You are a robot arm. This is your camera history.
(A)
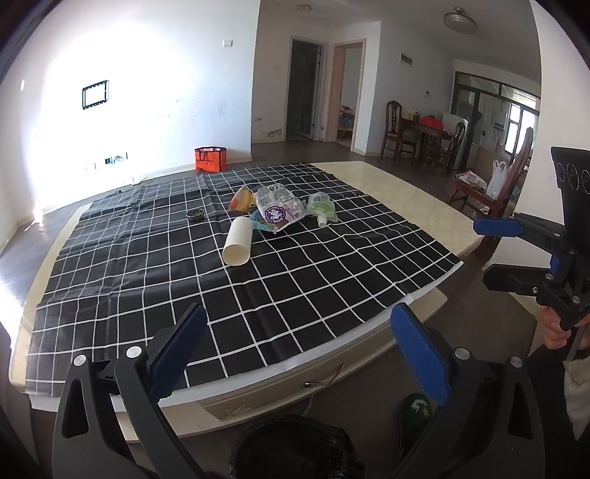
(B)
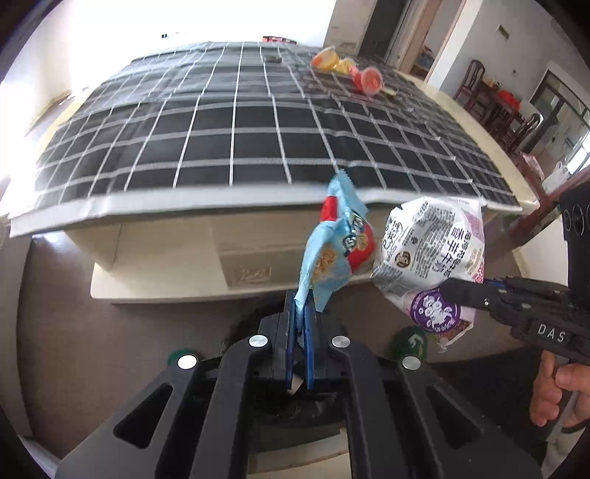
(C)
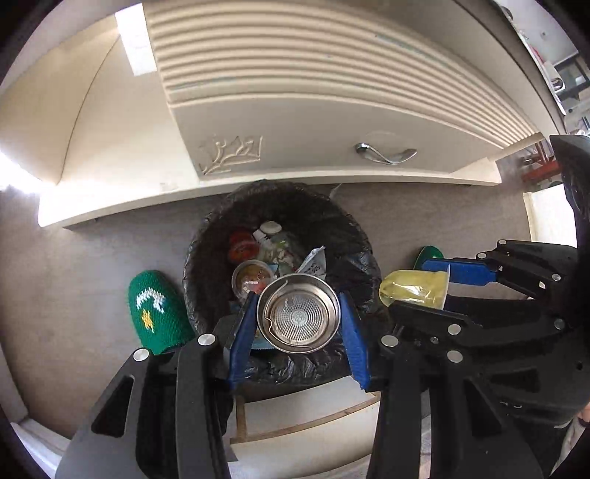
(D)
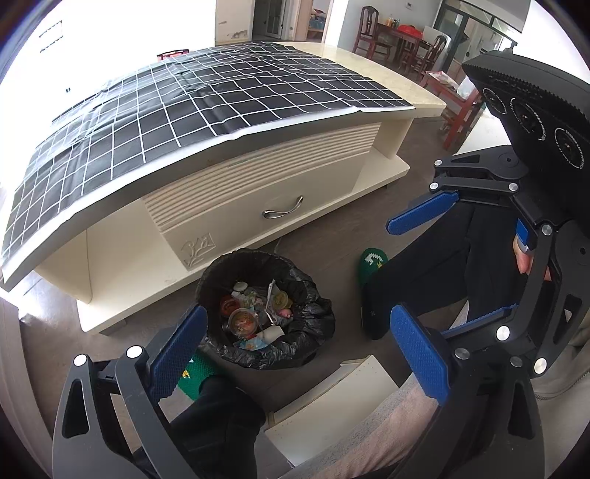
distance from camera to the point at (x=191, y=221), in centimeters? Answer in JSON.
{"value_cm": 38}
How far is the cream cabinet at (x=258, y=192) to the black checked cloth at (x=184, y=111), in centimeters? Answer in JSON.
{"value_cm": 21}
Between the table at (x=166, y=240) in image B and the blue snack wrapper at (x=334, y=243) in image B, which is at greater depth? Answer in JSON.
{"value": "table"}
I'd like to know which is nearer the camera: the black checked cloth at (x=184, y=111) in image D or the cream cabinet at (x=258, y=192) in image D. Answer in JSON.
{"value": "black checked cloth"}
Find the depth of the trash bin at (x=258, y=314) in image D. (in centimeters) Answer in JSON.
{"value_cm": 54}
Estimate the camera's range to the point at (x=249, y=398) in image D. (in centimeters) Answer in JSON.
{"value_cm": 41}
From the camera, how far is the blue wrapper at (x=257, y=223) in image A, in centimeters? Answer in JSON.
{"value_cm": 44}
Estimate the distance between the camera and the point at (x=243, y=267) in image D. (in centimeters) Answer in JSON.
{"value_cm": 52}
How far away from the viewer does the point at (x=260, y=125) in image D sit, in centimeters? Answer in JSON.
{"value_cm": 27}
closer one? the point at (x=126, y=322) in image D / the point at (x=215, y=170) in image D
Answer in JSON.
{"value": "point at (x=215, y=170) in image D"}
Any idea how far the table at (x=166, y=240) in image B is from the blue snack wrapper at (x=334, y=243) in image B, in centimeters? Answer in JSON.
{"value_cm": 49}
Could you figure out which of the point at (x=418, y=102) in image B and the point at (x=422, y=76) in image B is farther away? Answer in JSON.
{"value": "point at (x=422, y=76) in image B"}
